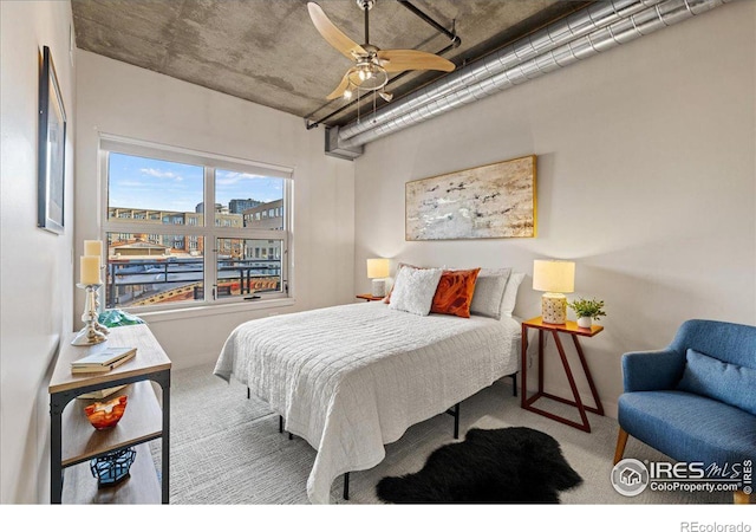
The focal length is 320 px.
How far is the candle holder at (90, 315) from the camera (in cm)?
173.3
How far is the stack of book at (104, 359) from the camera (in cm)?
131.8
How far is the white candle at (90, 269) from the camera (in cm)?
170.5
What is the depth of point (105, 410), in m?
1.442
